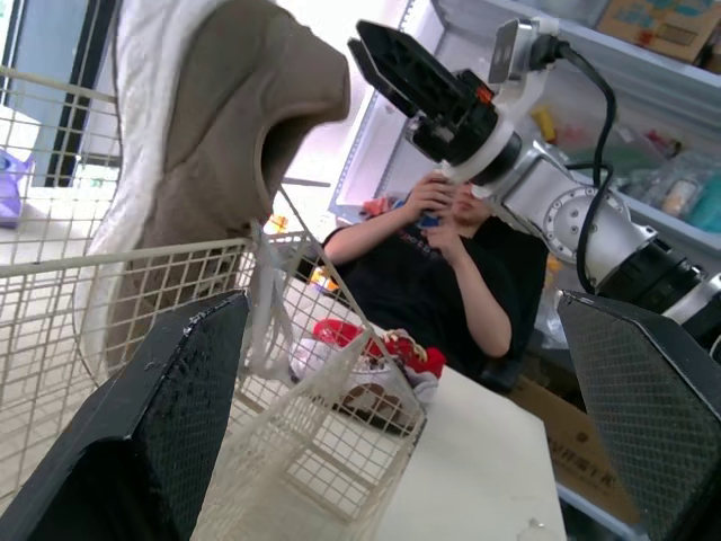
spatial distance pixel (601, 291) to pixel (270, 151) (cm):
25.5
pixel (601, 291) distance from viewpoint (cm):
32.7
pixel (470, 265) distance to camera (cm):
108.5
pixel (165, 210) behind pixel (217, 413) (depth) (cm):
13.4
pixel (270, 151) depth (cm):
22.3
depth to pixel (181, 422) (cm):
6.7
